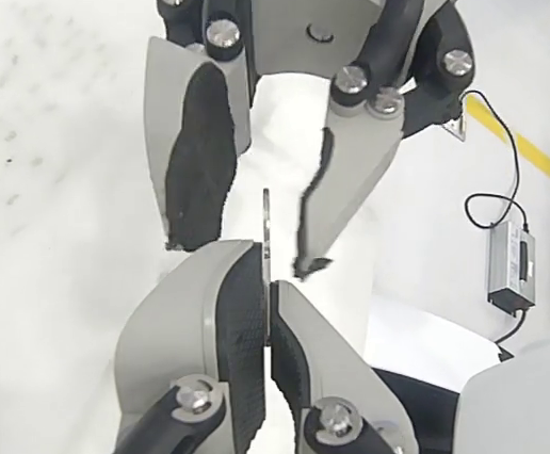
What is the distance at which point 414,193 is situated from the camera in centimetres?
155.9

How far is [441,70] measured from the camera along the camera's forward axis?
0.146 metres

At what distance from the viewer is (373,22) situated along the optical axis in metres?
0.153

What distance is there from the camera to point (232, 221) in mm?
323

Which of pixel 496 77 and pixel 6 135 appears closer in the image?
pixel 6 135

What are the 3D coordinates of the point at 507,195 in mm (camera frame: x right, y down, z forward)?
(829, -112, 1828)

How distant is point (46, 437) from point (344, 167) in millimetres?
187

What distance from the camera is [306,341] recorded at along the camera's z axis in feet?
0.352

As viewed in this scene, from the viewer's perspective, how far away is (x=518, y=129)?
6.656 feet

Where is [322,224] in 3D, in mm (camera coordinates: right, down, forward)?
(12, -1, 129)

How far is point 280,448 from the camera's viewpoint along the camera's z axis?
0.289m

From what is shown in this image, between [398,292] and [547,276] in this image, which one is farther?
[547,276]

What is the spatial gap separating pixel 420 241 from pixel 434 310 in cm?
20.6

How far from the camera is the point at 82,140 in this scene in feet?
0.934

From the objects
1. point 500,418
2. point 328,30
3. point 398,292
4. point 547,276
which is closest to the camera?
point 328,30

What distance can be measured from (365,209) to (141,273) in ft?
0.636
